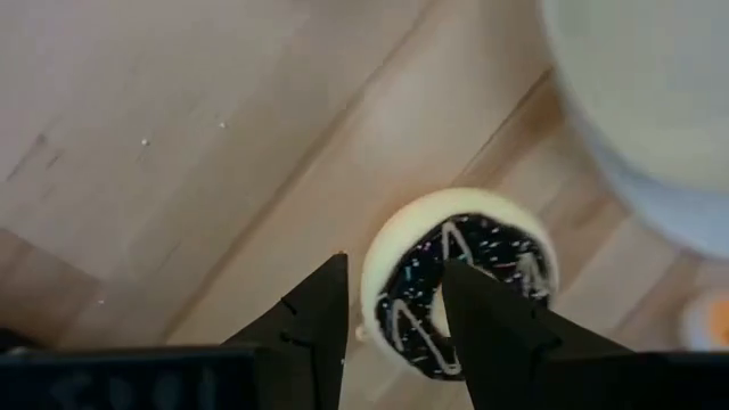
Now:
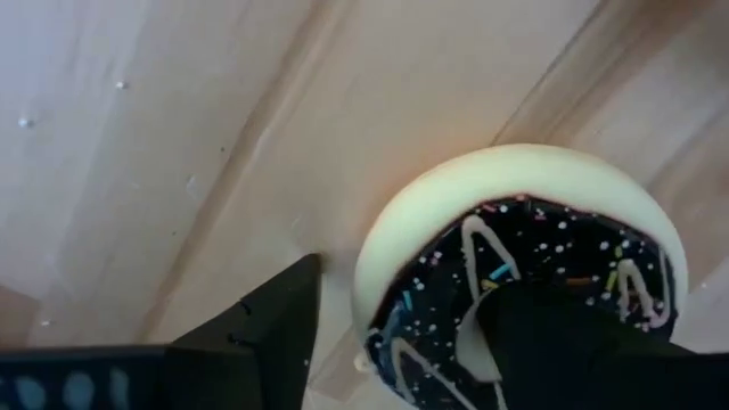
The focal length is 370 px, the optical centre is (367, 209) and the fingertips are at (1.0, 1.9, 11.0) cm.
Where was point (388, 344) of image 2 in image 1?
[391, 304]
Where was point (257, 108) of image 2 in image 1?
[310, 149]
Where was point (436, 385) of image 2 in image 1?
[418, 336]
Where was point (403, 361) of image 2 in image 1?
[399, 317]
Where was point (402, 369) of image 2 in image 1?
[398, 323]
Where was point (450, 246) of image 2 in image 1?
[435, 238]
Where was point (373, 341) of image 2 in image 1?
[381, 302]
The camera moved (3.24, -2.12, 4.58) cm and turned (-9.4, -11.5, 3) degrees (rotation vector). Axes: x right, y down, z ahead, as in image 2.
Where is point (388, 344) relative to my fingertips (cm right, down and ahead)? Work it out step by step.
In image 1: (391, 304)
Lens distortion: small
With the camera's turn undone = (391, 304) rotated by (9.4, 11.5, -3) degrees = (469, 240)
Parallax in y = 240 - 344 = -104 px
Pixels from centre = 240 - 209 = 31 px
Depth = (focal length * move down - pixels from centre * move ahead) / parallax = (370 * (-2.12) - 31 * 4.58) / (-104) = (-784.4 - 141.98) / (-104) = -926.38 / (-104) = 8.9 cm
Right of the camera = (x - centre x) * depth / focal length = (388 - 367) * 8.9 / 370 = 0.5 cm
Down from the camera = (y - centre y) * depth / focal length = (344 - 209) * 8.9 / 370 = 3.2 cm
Offset = (right, down, depth) - fingertips = (0.5, 3.2, 8.9) - (1.0, 1.9, 11.0) = (-0.5, 1.3, -2.1) cm
Would closing now pinch that exact spot? yes
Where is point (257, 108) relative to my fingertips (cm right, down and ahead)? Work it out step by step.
In image 1: (310, 149)
Lens distortion: small
With the camera's turn undone = (310, 149) rotated by (9.4, 11.5, -3) degrees = (379, 87)
Parallax in x = 379 - 257 = 122 px
Pixels from centre = 379 - 367 = 12 px
Depth = (focal length * move right - pixels from centre * move ahead) / parallax = (370 * 3.24 - 12 * 4.58) / 122 = (1198.8 - 54.96) / 122 = 1143.84 / 122 = 9.4 cm
Right of the camera = (x - centre x) * depth / focal length = (257 - 367) * 9.4 / 370 = -2.8 cm
Down from the camera = (y - centre y) * depth / focal length = (108 - 209) * 9.4 / 370 = -2.6 cm
Offset = (right, down, depth) - fingertips = (-2.8, -2.6, 9.4) - (1.0, 1.9, 11.0) = (-3.8, -4.5, -1.6) cm
Would closing now pinch that exact spot? no
